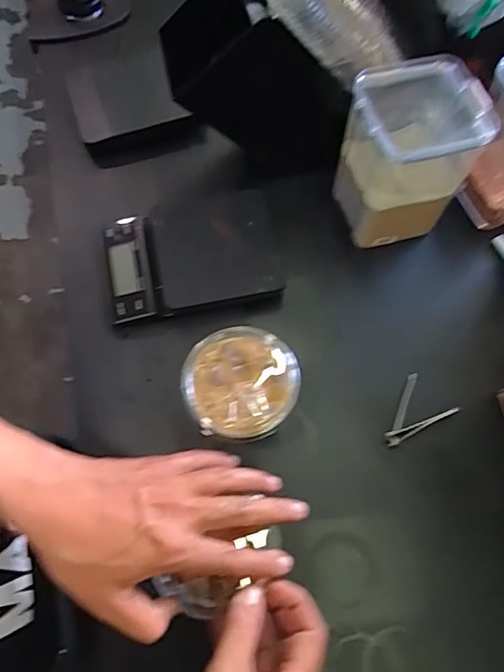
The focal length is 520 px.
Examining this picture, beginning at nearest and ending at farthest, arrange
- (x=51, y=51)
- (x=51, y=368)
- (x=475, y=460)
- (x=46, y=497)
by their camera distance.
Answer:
(x=46, y=497) < (x=475, y=460) < (x=51, y=51) < (x=51, y=368)

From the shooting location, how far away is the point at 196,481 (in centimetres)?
38.4

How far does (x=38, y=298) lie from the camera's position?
160.3 centimetres

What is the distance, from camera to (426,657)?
1.458 ft

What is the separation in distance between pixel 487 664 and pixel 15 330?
1465 mm

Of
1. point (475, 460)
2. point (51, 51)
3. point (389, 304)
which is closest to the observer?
point (475, 460)

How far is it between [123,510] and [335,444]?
238 millimetres

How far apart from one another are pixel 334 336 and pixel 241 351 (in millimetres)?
143

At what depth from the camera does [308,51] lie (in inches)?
19.42

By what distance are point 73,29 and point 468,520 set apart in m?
0.809

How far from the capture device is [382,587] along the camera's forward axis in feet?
1.494

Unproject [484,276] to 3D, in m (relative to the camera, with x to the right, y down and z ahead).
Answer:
(0.267, -0.068, 0.592)

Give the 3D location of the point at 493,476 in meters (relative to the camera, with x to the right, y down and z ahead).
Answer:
(0.229, 0.133, 0.496)

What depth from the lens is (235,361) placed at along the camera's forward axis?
459 mm

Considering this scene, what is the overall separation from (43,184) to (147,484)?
1.671 metres

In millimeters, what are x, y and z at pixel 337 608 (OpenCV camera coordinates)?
(73, 233, 450)

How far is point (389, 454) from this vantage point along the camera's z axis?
1.675ft

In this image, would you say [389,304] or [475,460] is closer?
[475,460]

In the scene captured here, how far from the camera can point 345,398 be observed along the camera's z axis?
0.535 m

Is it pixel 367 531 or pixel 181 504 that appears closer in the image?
pixel 181 504

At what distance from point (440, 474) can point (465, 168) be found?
308 millimetres

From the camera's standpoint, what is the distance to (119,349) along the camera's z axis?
1.516 meters

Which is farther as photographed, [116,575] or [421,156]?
[421,156]
